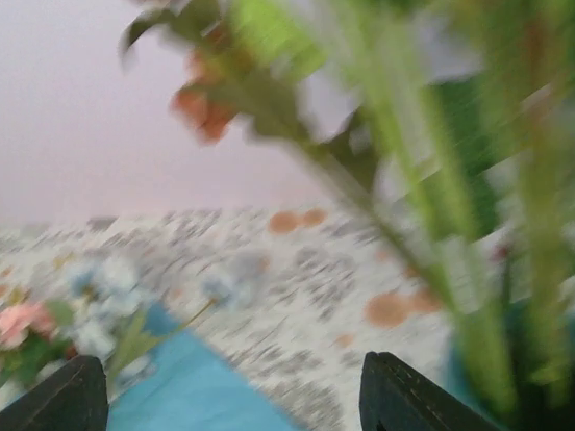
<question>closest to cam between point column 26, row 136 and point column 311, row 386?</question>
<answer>Point column 311, row 386.</answer>
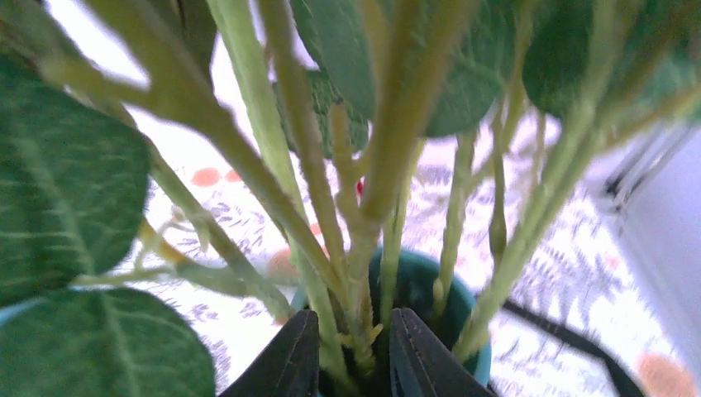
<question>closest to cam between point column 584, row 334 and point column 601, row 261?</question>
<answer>Point column 584, row 334.</answer>
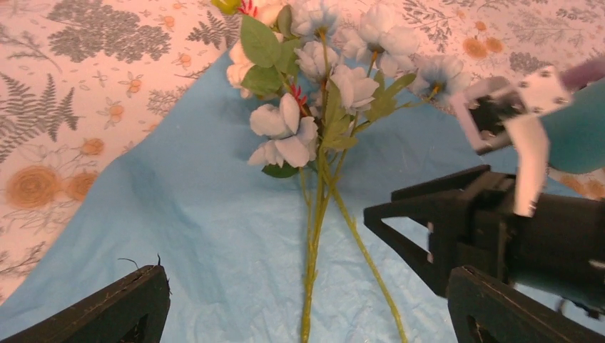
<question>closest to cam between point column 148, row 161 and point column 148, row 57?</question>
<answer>Point column 148, row 161.</answer>
